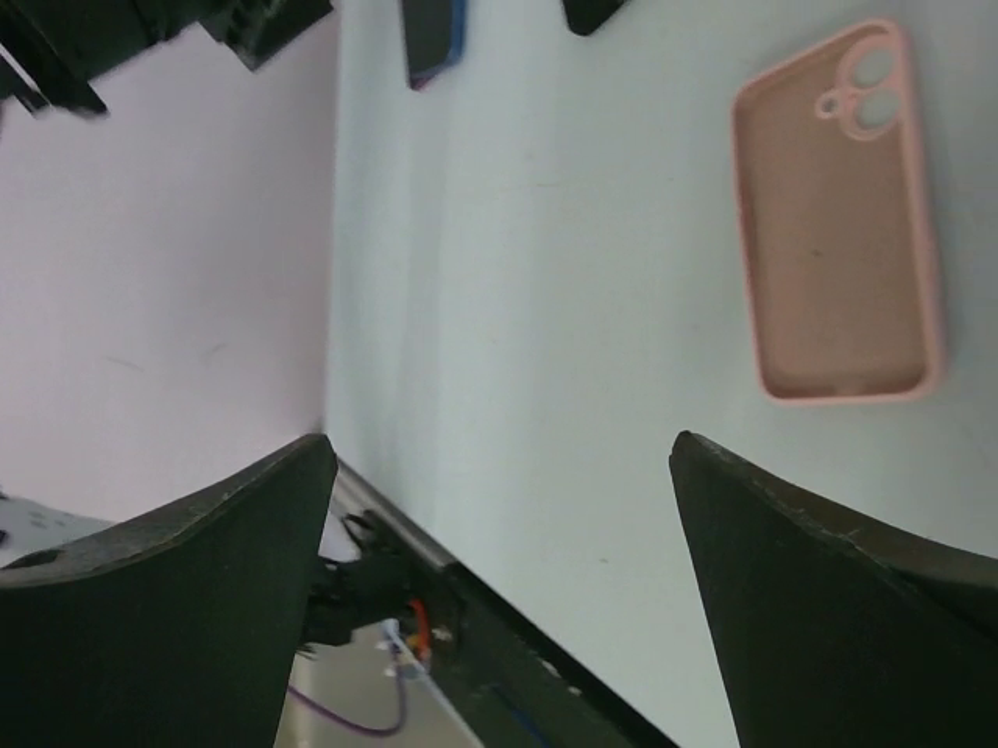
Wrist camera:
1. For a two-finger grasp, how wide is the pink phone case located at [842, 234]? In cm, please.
7.8 centimetres
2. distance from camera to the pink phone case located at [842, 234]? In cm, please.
25.9 centimetres
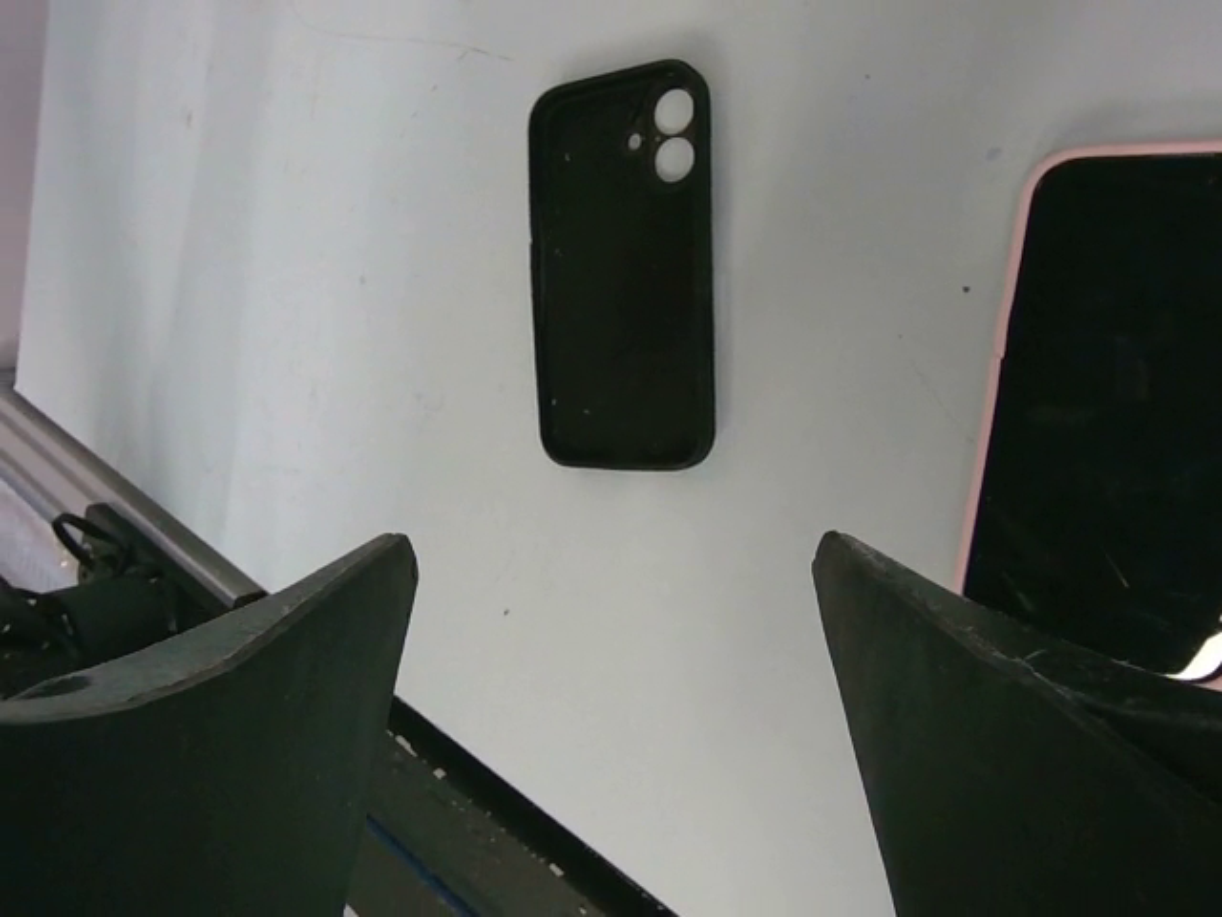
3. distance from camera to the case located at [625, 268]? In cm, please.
29.9 centimetres
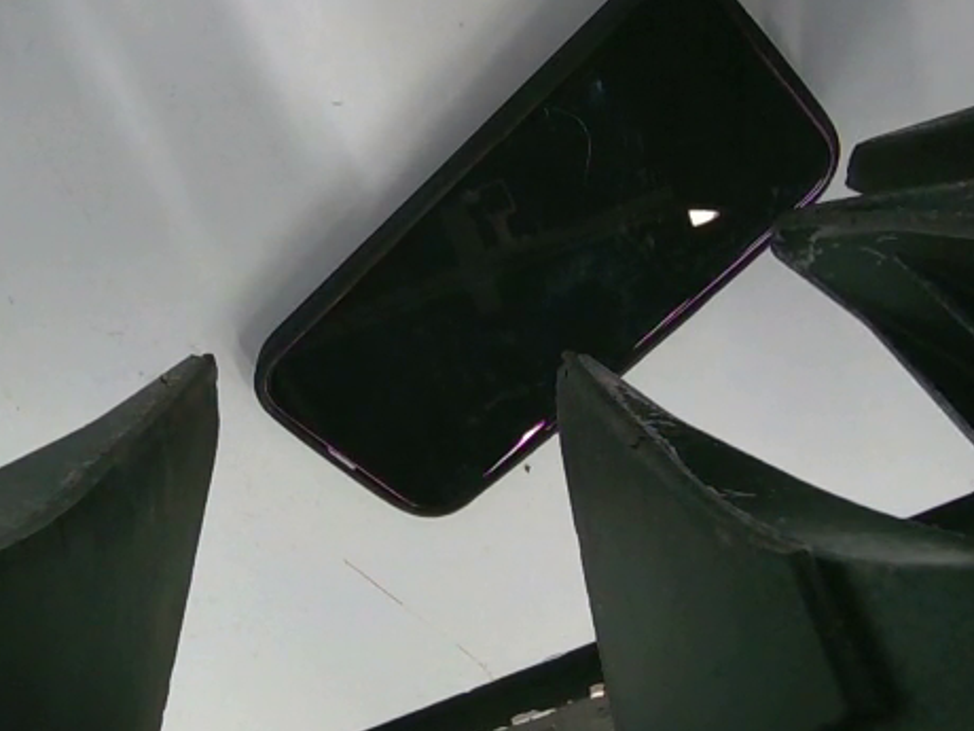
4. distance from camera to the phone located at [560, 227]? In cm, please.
20.4 centimetres
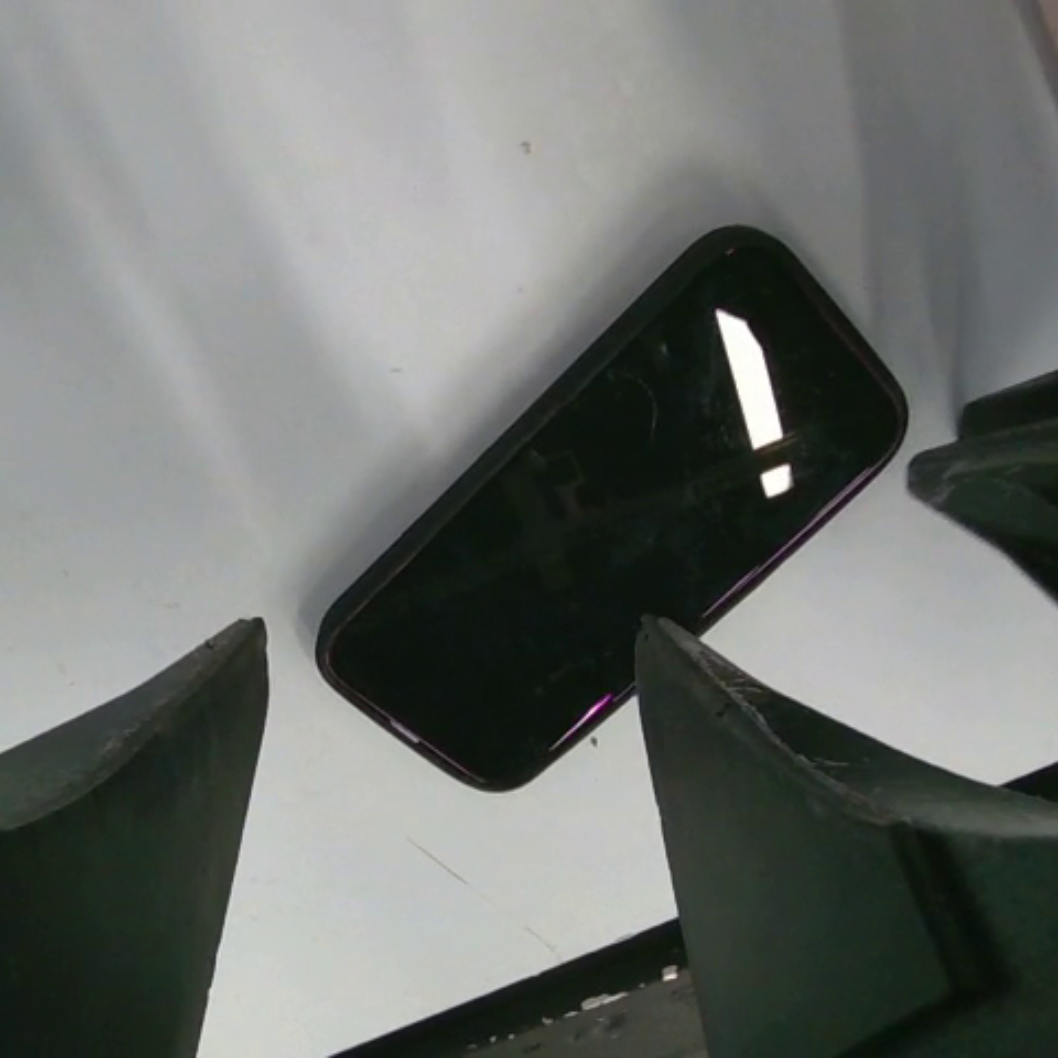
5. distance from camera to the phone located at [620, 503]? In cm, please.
21.0 centimetres
